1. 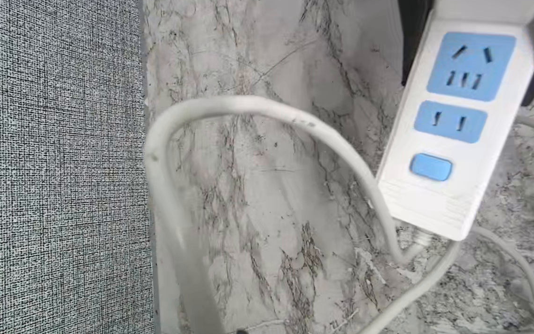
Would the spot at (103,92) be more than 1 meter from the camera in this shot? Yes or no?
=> no
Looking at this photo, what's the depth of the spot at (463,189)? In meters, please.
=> 0.200 meters
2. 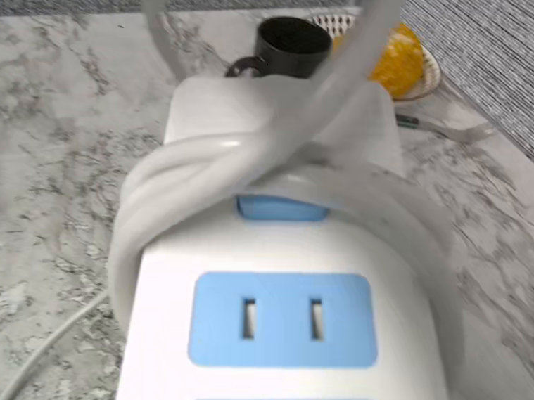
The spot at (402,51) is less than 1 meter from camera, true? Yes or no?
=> yes
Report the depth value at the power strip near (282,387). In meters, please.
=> 0.079 meters
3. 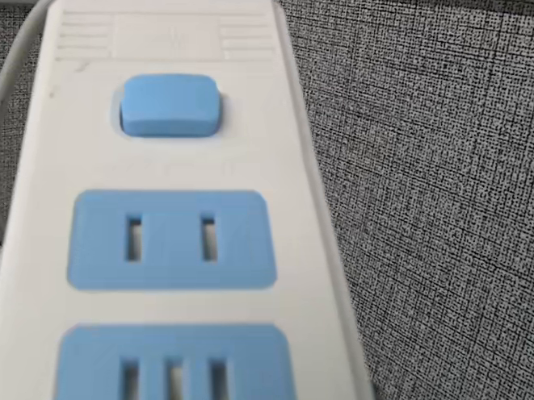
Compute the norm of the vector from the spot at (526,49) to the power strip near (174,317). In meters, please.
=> 0.557 meters
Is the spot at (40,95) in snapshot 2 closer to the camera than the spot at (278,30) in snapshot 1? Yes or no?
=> no
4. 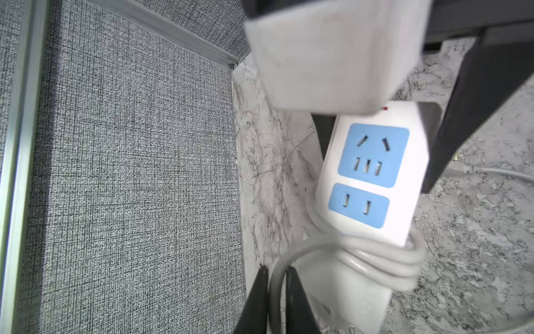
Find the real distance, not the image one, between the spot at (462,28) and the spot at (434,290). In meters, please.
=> 0.329 meters
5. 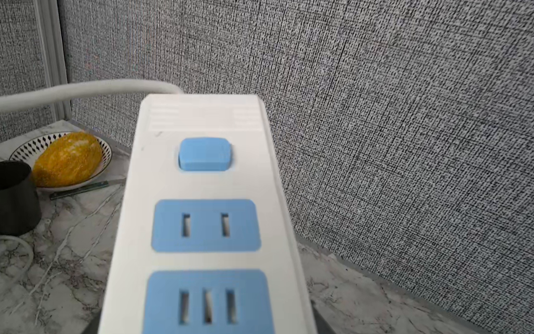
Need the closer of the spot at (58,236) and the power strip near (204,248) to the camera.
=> the power strip near (204,248)
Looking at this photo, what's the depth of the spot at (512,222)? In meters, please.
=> 0.452 meters
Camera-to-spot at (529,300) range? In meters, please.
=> 0.475 meters
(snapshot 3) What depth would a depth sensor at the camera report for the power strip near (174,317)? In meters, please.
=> 0.090 meters
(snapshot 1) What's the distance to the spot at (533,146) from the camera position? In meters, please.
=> 0.339 meters
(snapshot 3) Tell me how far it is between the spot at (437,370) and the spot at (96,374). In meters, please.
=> 0.643 meters
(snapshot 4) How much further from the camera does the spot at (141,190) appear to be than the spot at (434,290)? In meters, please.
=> 0.212 meters
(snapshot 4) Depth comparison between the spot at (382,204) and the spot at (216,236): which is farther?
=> the spot at (216,236)
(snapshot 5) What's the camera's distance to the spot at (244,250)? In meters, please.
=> 0.093 meters
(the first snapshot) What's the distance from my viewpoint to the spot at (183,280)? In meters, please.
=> 0.070 meters
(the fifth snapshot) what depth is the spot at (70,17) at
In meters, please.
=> 0.625 meters
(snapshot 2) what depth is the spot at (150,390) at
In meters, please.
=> 0.080 meters
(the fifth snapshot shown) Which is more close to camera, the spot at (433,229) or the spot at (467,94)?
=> the spot at (467,94)
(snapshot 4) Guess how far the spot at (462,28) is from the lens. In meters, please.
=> 0.072 meters
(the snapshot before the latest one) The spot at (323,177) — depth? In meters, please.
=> 0.125 meters
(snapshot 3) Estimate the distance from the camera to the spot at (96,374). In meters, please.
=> 0.083 meters
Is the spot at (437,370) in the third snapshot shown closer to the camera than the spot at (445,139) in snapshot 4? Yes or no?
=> no
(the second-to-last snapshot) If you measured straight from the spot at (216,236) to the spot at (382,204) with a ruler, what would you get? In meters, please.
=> 0.567 meters
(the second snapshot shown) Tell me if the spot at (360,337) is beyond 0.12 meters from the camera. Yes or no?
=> no
